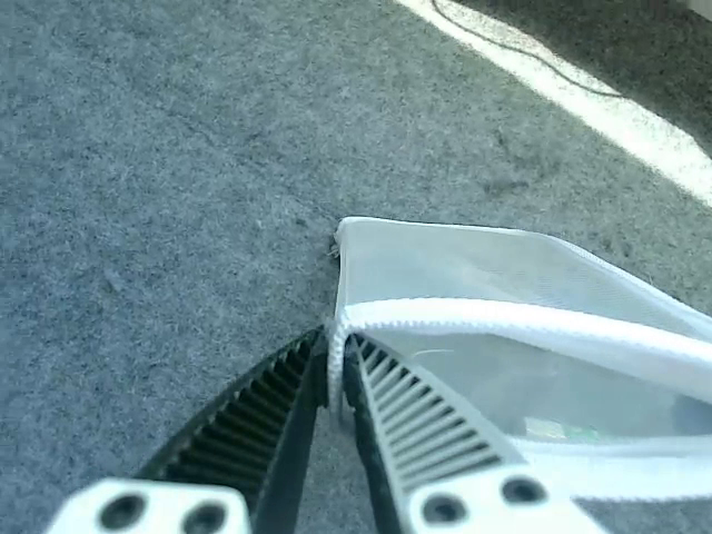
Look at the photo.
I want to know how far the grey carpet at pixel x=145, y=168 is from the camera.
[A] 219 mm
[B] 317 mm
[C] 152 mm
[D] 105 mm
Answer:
B
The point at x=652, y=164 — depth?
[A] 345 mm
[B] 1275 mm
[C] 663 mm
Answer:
A
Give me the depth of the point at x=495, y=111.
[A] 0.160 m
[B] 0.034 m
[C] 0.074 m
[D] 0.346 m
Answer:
D
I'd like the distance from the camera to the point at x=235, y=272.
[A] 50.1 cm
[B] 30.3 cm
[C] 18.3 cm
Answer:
B
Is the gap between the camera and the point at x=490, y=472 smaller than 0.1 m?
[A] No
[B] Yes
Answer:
B
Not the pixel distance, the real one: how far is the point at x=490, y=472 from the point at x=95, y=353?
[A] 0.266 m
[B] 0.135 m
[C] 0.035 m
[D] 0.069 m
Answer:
A
